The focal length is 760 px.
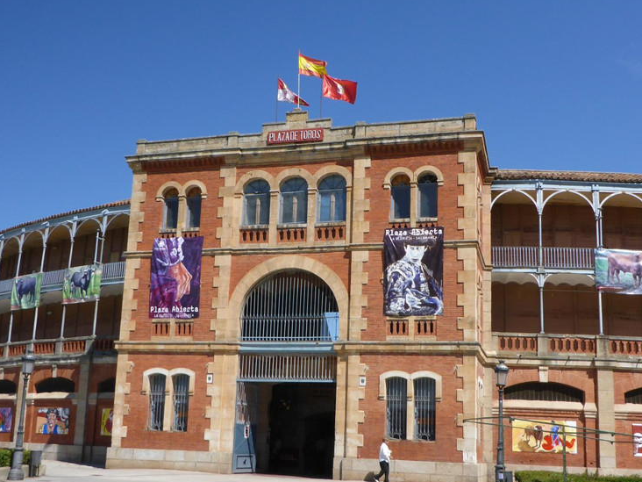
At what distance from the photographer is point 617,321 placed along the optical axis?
3068 cm

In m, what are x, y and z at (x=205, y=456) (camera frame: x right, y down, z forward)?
(-4.09, 7.64, 26.56)

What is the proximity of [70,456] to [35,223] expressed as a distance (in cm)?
1230

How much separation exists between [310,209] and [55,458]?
1685 cm

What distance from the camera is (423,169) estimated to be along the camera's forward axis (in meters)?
26.8

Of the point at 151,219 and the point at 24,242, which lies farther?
the point at 24,242

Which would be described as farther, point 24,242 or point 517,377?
point 24,242

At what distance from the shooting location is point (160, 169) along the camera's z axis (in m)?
29.9

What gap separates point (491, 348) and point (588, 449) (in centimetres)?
500

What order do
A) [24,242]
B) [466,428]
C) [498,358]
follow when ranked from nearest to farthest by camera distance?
[466,428]
[498,358]
[24,242]

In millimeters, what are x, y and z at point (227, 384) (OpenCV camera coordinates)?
(-3362, 5143, 27055)

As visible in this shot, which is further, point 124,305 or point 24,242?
point 24,242

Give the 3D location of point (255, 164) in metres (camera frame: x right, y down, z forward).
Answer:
(-2.48, -2.89, 28.76)

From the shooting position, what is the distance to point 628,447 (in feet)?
90.5

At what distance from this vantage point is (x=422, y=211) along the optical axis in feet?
87.7

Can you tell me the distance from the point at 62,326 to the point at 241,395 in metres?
12.5

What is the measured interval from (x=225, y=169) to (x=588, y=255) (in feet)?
47.9

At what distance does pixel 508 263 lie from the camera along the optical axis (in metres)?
30.1

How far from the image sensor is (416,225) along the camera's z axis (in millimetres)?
26476

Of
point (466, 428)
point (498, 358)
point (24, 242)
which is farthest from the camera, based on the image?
point (24, 242)

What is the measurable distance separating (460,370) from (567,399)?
637 cm

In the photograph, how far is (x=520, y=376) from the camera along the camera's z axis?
28340 mm

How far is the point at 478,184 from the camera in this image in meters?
27.4
